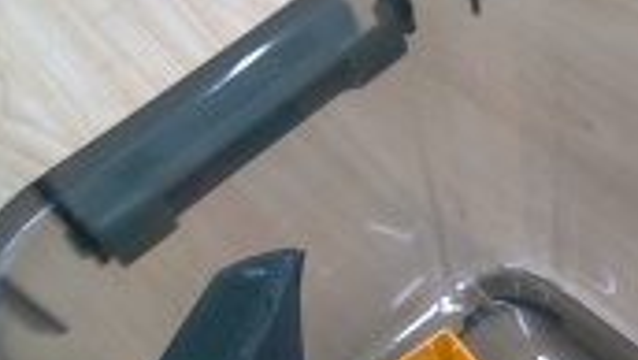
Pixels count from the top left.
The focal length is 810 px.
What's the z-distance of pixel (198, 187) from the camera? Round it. Pixel (198, 187) sits about 20 cm away.
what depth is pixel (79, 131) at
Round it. 38 cm, roughly.
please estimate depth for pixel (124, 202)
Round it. Looks like 19 cm.
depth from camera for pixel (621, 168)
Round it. 21 cm from the camera.
